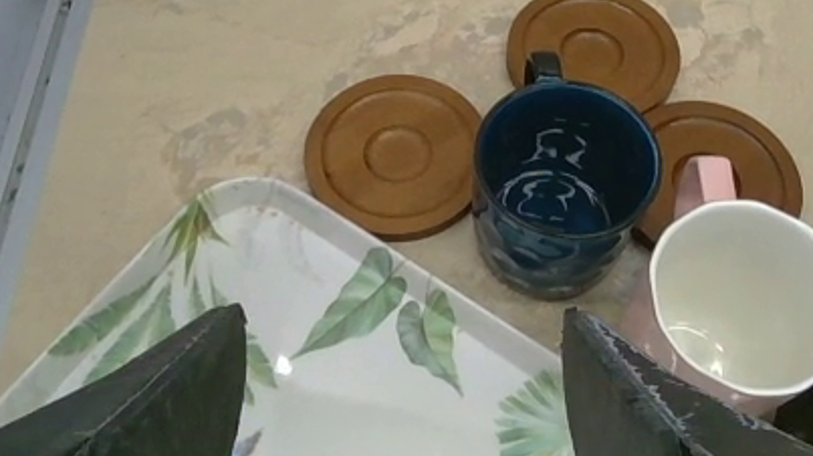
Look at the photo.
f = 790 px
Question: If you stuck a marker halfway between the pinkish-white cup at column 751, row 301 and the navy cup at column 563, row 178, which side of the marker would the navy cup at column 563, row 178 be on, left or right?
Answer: Left

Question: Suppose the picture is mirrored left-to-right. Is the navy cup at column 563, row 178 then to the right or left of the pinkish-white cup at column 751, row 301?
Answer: Right

